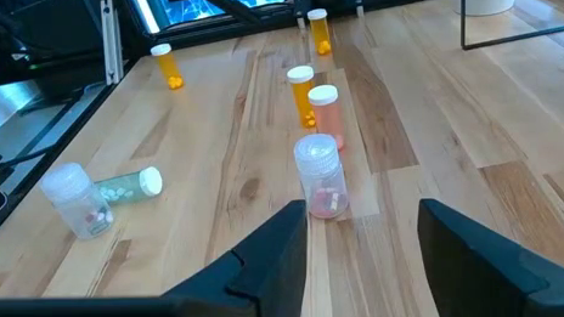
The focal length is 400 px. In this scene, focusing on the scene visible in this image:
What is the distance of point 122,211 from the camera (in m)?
0.384

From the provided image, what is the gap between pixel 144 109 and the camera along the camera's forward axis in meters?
0.560

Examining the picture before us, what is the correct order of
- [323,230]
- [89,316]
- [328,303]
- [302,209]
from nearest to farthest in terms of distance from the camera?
[89,316]
[302,209]
[328,303]
[323,230]

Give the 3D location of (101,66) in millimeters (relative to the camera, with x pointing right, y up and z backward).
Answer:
(-333, 173, -773)

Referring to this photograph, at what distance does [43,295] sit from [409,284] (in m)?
0.273

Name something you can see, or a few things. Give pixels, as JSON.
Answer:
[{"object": "clear bottle", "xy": [321, 175]}]

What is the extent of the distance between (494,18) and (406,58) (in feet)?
0.558

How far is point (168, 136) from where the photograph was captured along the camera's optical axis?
48.2cm

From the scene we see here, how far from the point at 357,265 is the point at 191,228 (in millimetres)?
147

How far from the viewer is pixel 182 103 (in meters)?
0.549

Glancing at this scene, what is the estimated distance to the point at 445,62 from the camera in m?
0.467

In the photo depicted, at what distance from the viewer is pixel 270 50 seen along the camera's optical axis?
636 mm

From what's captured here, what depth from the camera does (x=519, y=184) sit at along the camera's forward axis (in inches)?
11.16

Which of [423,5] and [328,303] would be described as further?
[423,5]

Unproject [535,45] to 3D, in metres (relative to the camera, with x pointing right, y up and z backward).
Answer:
(0.317, 0.142, -0.448)

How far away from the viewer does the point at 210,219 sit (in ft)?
1.126

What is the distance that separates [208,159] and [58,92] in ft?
1.645

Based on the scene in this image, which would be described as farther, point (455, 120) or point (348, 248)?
point (455, 120)
